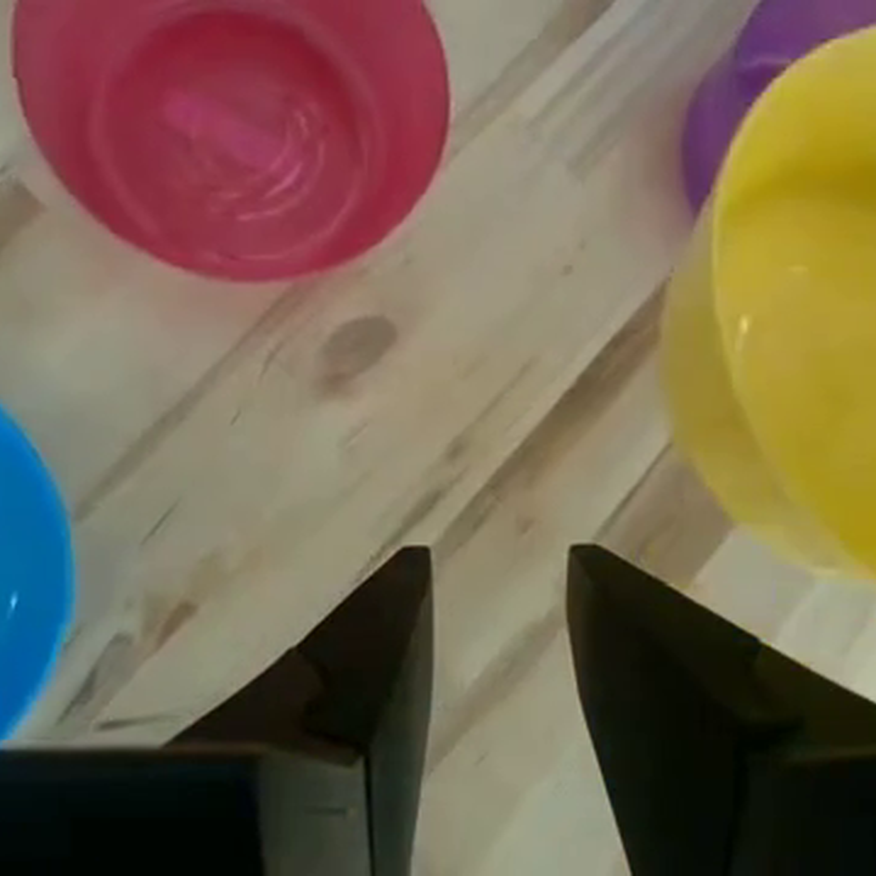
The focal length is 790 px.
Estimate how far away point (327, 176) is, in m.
0.266
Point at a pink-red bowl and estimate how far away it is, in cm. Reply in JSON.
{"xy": [239, 118], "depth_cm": 25.9}
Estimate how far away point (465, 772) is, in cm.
27.3
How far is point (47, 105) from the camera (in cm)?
21.8
